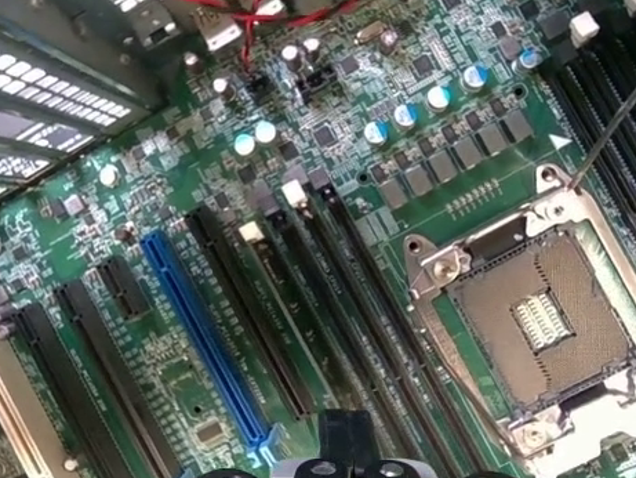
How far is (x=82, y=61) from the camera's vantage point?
0.499ft

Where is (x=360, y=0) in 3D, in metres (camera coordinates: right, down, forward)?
(0.016, -0.090, 0.203)

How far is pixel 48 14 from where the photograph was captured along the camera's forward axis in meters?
0.141

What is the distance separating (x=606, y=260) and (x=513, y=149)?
54 millimetres

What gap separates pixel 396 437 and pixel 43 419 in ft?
0.467

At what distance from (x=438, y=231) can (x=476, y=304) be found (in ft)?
0.102

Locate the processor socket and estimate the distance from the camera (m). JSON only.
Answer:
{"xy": [545, 325], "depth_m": 0.209}

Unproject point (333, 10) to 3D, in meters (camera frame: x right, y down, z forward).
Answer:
(0.006, -0.088, 0.206)

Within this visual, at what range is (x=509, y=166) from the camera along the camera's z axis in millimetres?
207

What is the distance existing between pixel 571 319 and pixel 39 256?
212 mm

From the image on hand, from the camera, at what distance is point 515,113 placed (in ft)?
0.653

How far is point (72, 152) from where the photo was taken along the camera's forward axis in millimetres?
213

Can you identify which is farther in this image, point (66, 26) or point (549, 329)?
point (549, 329)

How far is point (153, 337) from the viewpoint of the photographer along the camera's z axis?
0.220 meters

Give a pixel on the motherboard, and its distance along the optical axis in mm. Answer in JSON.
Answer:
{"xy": [315, 131], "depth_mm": 211}

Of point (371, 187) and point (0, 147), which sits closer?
point (0, 147)

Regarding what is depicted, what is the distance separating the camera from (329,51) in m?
0.209

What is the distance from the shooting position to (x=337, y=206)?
20.5 cm
